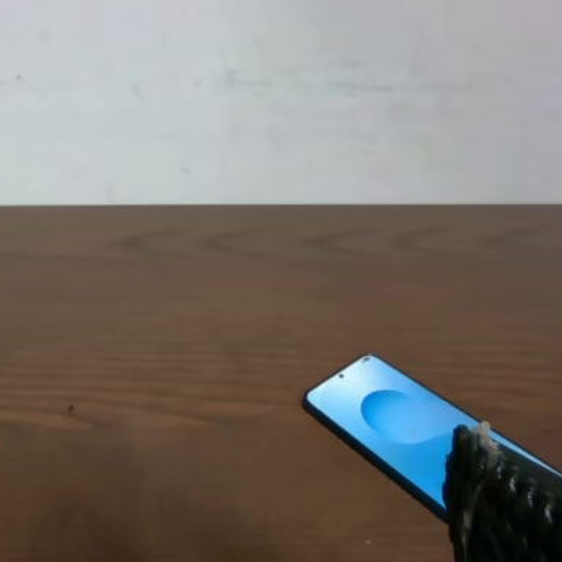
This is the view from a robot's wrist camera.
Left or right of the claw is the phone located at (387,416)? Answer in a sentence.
Measured against the claw, the phone located at (387,416) lies right.
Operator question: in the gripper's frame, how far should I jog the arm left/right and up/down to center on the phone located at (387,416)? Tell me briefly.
You'd move 113 millimetres to the right and 142 millimetres down.
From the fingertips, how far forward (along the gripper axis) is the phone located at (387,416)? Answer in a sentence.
The approach depth from the fingertips to the phone located at (387,416) is about 176 millimetres.
